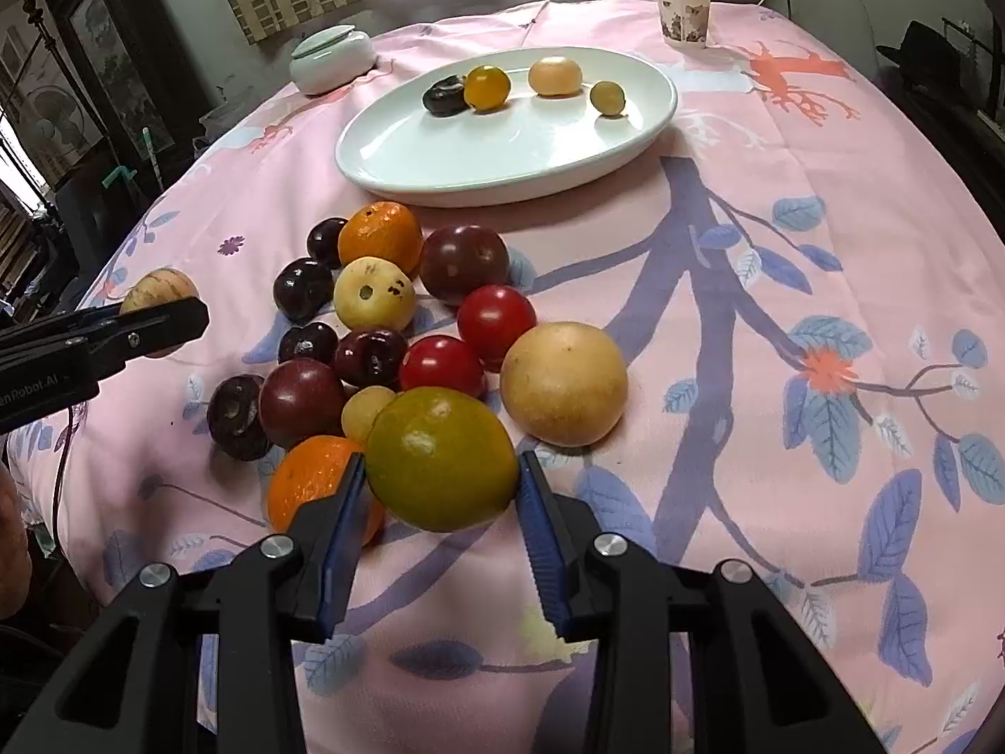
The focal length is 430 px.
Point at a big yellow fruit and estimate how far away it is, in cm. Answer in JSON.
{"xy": [442, 465], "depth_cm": 9.8}
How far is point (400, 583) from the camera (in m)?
0.134
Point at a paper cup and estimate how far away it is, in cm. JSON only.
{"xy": [680, 23], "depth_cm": 31.8}
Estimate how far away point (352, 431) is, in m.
0.159
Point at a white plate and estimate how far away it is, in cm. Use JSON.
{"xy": [535, 147], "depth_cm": 26.8}
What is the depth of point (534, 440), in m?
0.156
